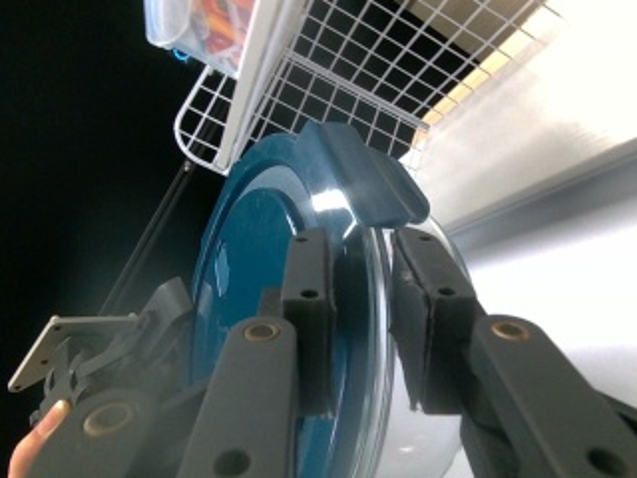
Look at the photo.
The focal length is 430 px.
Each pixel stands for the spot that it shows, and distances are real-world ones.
Measure the straight-line distance from point <590, 269> to point <576, 46>. Tell me briefly.
My estimate is 159 mm.
Which of these is closer to the viewer: point <30, 134> or point <576, 46>? Tell me briefly.
Point <576, 46> is closest.
Tell me how far it is between point <152, 134> and point <56, 216>. Tell me briefly.
It comes to 369 mm.
